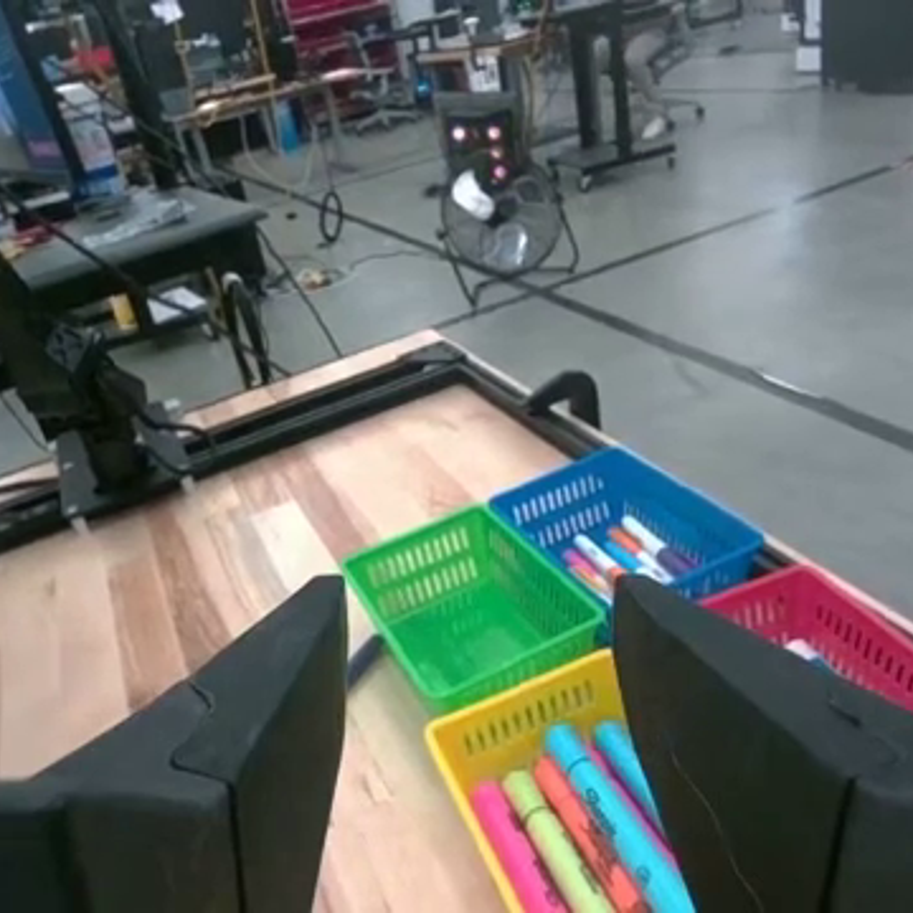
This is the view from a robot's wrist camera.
Input: Distance the end effector must still advance to come level with the blue marker at pixel (637, 850)?
A) 93 mm B) 181 mm C) 354 mm D) 48 mm
Output: B
Input: how much sideways and how much vertical for the gripper to target the blue marker at pixel (637, 850)
A) left: 94 mm, up: 233 mm B) left: 94 mm, down: 233 mm C) right: 94 mm, up: 233 mm D) right: 94 mm, down: 233 mm
Output: D
